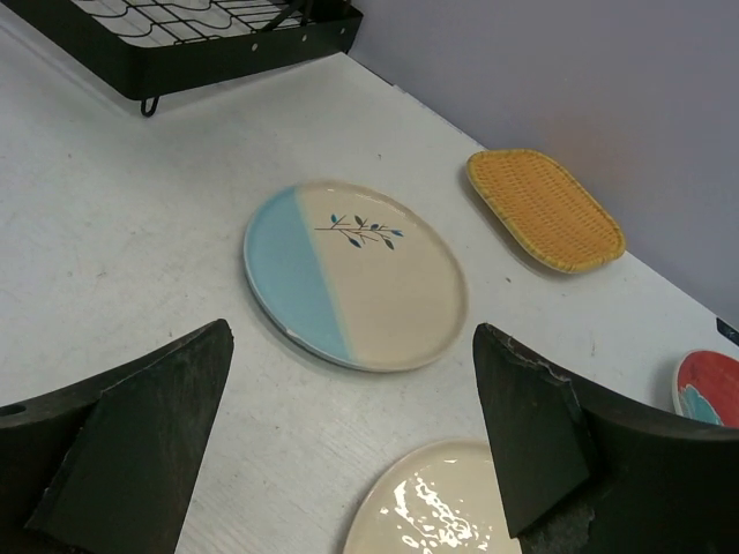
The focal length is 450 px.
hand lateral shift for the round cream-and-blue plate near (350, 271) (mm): 12 left
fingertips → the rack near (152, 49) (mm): 364
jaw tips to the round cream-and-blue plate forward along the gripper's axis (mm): 176
